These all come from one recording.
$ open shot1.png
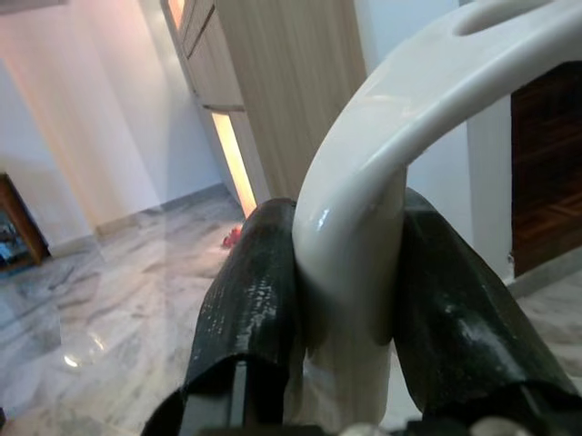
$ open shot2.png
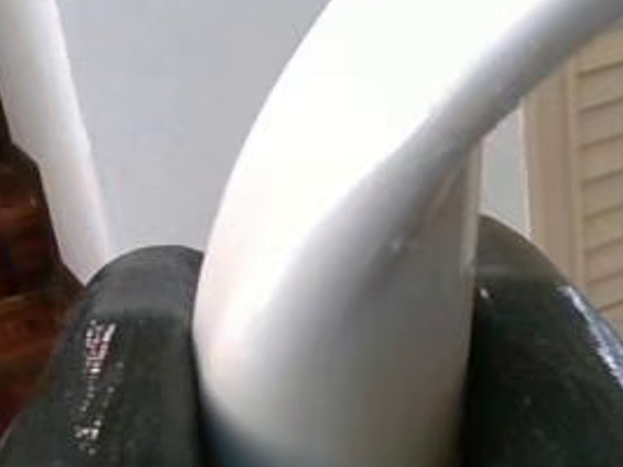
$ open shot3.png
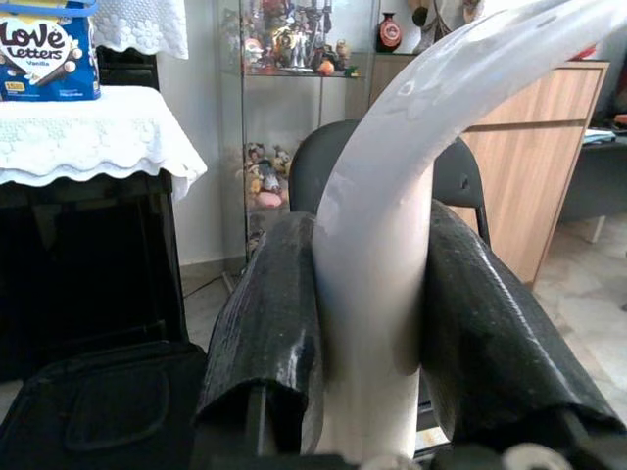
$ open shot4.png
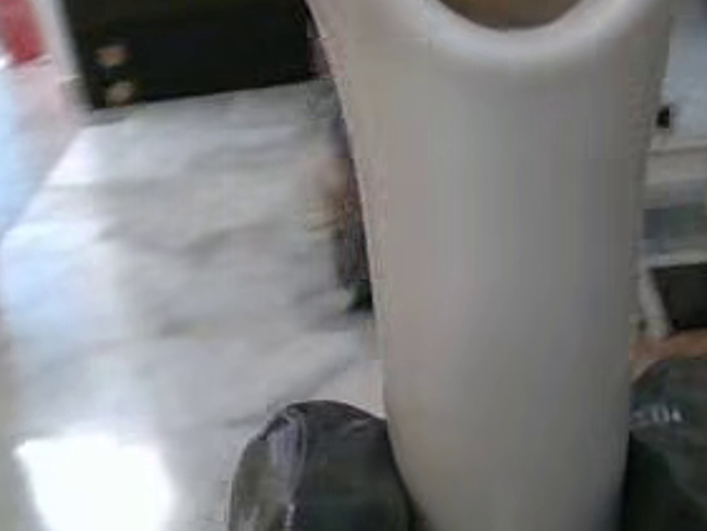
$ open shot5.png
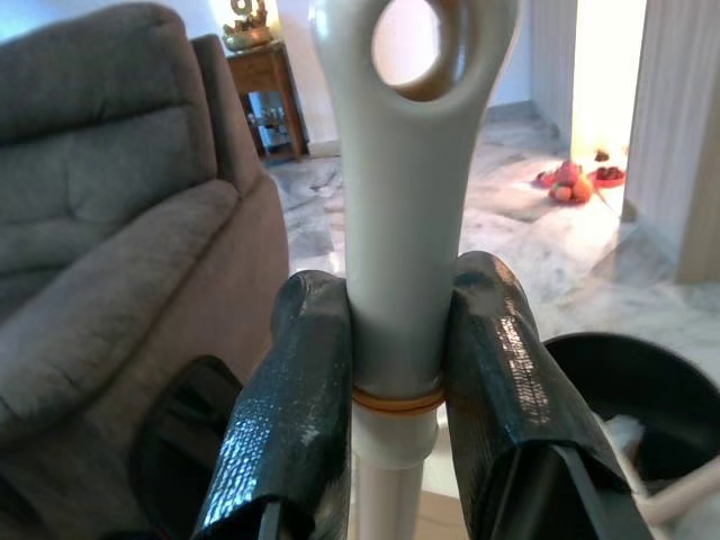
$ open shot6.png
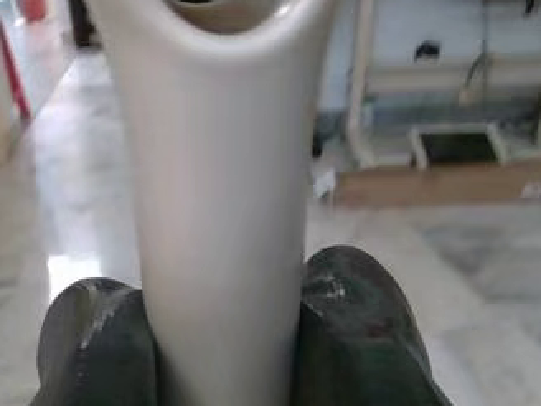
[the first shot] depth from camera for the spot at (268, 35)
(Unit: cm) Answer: 111.3 centimeters or so.
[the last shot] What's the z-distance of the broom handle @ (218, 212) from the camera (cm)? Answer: 7.3 centimeters or so.
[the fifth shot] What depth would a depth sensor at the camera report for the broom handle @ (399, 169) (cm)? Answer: 6.7 centimeters, roughly.
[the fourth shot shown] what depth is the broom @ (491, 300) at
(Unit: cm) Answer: Estimated at 7.4 centimeters.
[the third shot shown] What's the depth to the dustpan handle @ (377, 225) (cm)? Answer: That's 6.0 centimeters.
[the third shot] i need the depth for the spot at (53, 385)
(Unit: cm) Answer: 80.1 centimeters from the camera.
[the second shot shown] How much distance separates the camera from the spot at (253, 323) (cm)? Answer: Somewhere near 6.2 centimeters.
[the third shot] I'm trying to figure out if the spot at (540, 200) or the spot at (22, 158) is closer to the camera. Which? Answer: That's the spot at (22, 158).
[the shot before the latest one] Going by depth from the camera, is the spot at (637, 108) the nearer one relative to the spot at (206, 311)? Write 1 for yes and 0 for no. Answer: 0
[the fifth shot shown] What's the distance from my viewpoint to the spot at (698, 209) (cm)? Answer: Around 112.3 centimeters.
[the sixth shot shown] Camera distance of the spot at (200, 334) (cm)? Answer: Looks like 8.0 centimeters.
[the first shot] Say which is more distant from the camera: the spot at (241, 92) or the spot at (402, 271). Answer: I'd go with the spot at (241, 92).
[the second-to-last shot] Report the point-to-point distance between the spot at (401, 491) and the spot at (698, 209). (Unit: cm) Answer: Roughly 131.0 centimeters in a straight line.
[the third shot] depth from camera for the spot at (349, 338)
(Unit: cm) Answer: Close to 6.9 centimeters.
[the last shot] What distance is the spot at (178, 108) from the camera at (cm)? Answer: The camera is 6.8 centimeters from the spot at (178, 108).
